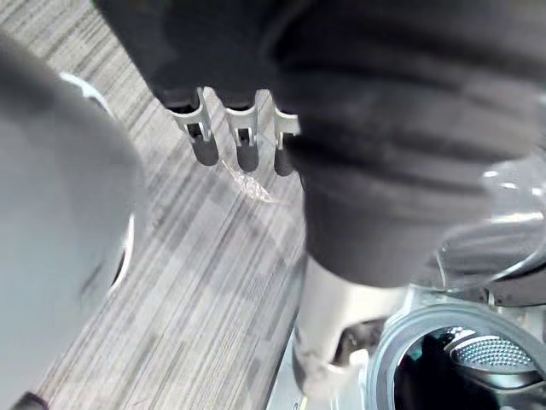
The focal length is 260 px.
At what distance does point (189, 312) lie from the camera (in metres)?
0.60

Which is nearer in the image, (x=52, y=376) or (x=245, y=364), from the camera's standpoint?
(x=52, y=376)

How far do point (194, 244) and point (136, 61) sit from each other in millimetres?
580

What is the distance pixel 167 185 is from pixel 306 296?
57.6cm

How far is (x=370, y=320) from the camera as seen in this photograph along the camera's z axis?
5.8 centimetres

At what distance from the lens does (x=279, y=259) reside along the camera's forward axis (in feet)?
2.47

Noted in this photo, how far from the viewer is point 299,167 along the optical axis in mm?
53

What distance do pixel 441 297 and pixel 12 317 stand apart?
1.989 feet

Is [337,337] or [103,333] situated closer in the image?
[337,337]

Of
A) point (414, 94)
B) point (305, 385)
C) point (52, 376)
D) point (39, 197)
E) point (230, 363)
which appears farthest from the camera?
point (230, 363)

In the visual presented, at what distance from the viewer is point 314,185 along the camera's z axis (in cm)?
5.1

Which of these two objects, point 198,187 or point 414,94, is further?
point 198,187

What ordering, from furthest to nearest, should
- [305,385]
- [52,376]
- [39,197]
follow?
[52,376] → [39,197] → [305,385]

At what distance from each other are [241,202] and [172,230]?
0.599 feet

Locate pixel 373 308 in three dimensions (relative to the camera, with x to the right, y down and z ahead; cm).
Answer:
(2.0, 2.1, 5.6)

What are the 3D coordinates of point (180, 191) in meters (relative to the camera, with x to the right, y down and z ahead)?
(-0.227, -0.049, 0.590)

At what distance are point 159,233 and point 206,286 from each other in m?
0.17

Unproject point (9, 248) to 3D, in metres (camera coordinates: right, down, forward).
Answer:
(-0.108, 0.014, 0.102)

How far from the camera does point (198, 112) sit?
0.422ft

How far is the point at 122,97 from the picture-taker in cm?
52.1

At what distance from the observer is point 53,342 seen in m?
0.13

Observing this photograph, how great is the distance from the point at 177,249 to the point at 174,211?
0.288 ft

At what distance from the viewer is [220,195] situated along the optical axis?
0.65 metres
